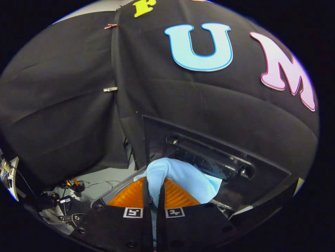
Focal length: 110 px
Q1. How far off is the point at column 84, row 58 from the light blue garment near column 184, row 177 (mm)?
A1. 881 mm

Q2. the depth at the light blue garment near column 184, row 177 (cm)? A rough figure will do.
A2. 14 cm

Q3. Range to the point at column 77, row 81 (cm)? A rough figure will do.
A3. 51 cm

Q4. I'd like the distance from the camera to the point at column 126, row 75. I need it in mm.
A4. 682 mm

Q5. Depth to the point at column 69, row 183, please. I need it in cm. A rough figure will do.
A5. 62 cm

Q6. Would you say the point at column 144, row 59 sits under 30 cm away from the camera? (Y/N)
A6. N

